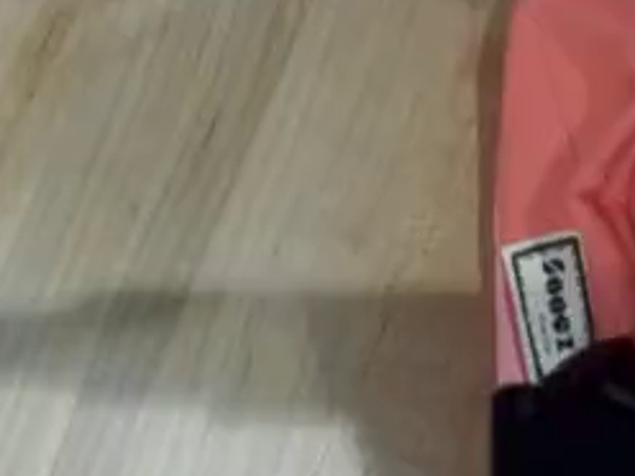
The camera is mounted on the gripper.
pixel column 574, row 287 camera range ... 18.8 cm
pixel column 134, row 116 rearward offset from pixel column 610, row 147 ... 8.1 cm
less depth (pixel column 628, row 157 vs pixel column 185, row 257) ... Pixel column 628, row 157
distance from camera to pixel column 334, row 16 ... 26.9 cm
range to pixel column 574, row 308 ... 18.8 cm
